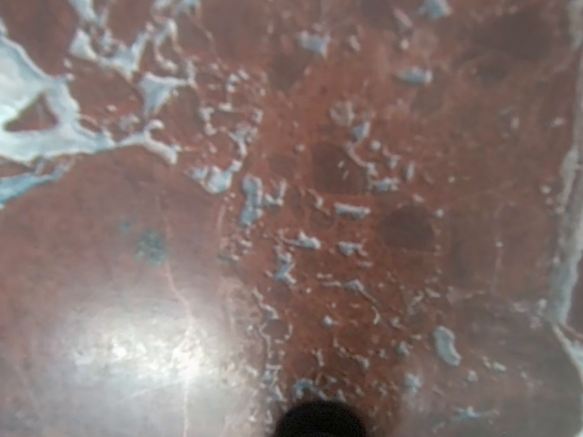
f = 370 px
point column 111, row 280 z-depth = 0.08 meters
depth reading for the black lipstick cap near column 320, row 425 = 0.09 meters
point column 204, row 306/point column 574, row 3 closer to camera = point column 574, row 3
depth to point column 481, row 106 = 0.07 meters
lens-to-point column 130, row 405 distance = 0.09 meters
